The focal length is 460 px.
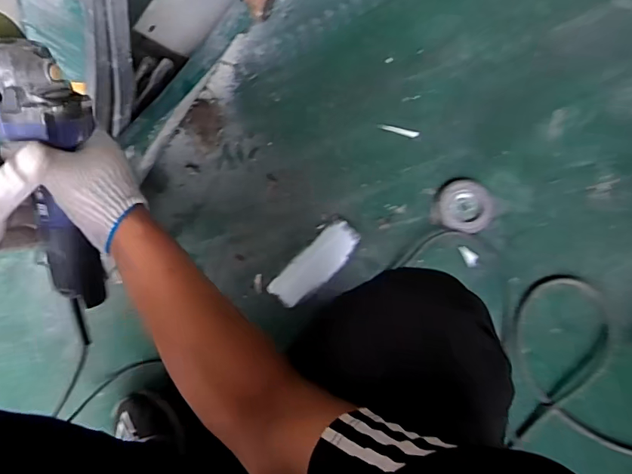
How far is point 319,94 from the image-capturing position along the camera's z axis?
34.19 inches

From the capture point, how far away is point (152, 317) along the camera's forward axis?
42.7 centimetres

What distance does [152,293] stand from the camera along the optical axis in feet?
1.388

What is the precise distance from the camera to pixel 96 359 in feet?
2.483

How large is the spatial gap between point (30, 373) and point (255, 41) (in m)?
0.714

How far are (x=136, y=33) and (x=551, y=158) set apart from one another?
2.597 feet

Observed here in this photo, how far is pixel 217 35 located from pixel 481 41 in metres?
0.480

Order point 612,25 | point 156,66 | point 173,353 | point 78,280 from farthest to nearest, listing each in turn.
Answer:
point 612,25
point 156,66
point 78,280
point 173,353

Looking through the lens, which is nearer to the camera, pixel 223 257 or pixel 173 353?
pixel 173 353

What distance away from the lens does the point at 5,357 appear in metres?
0.746

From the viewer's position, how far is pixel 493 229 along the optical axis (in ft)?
2.751

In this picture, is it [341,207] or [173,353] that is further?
[341,207]

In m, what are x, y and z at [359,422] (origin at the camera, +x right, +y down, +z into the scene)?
(0.032, 0.140, 0.353)

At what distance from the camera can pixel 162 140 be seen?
80.7 centimetres

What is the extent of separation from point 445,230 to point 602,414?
0.381 meters

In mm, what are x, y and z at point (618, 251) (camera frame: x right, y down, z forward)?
(514, 25, 836)

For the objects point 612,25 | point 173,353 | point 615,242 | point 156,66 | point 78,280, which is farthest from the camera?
point 612,25

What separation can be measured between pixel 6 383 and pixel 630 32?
143.7 centimetres

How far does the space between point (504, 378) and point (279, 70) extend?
2.168 ft

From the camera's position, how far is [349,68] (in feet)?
2.876

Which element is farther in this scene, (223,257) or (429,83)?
(429,83)

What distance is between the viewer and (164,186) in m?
0.807

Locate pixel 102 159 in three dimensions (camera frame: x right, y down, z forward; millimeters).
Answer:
(-206, -75, 429)
